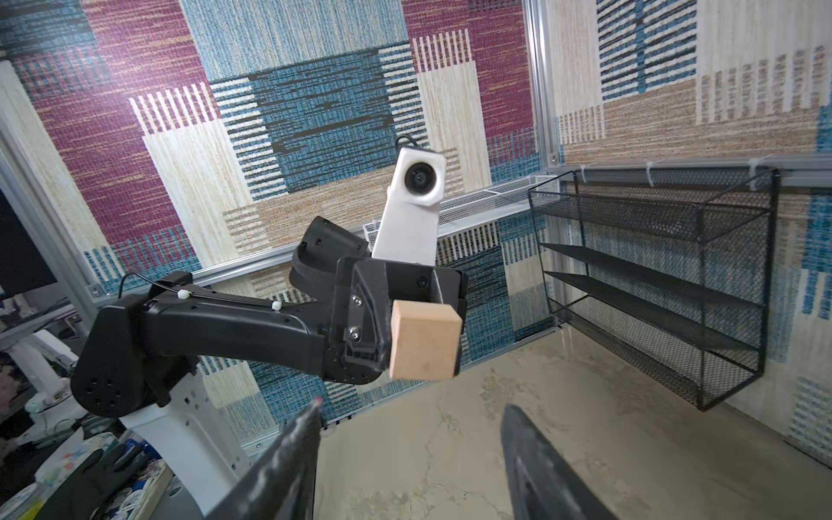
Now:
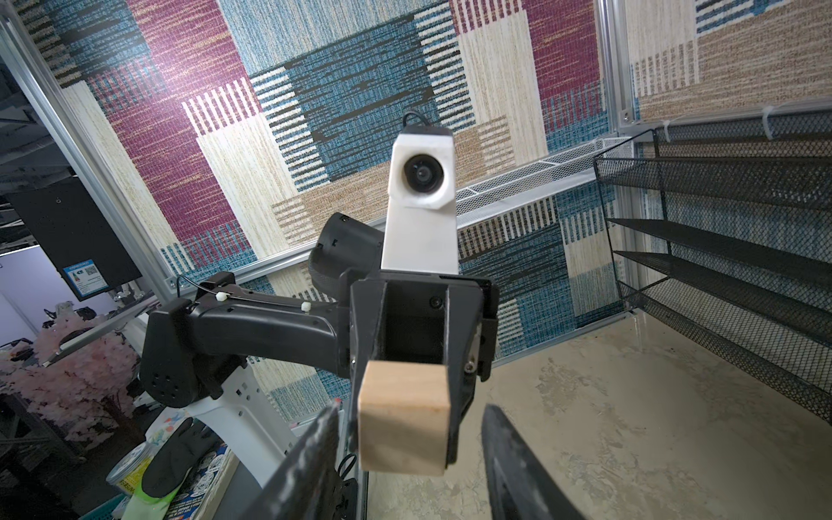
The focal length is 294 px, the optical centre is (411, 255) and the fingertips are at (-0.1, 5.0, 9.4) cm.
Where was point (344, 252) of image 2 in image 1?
[324, 252]
